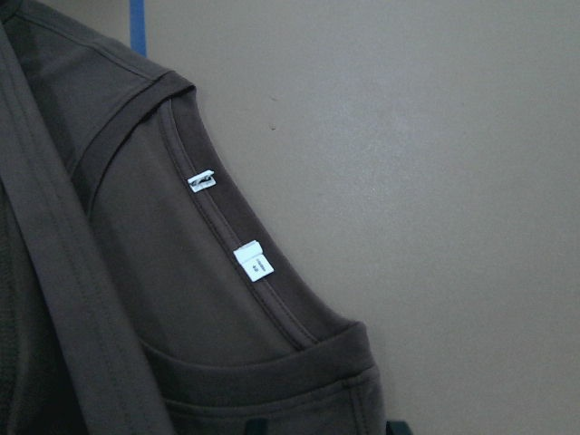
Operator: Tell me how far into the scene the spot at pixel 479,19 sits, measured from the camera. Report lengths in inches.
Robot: About 11.2 inches.
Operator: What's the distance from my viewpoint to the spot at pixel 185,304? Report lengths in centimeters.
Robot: About 21.1 centimeters.
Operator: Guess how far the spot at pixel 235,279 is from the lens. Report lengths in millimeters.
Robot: About 214 millimeters.
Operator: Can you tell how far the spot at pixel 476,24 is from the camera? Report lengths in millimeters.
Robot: About 282 millimeters.
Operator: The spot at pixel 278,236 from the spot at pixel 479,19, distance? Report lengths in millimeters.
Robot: About 207 millimeters.
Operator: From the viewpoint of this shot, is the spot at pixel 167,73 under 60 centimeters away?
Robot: Yes.
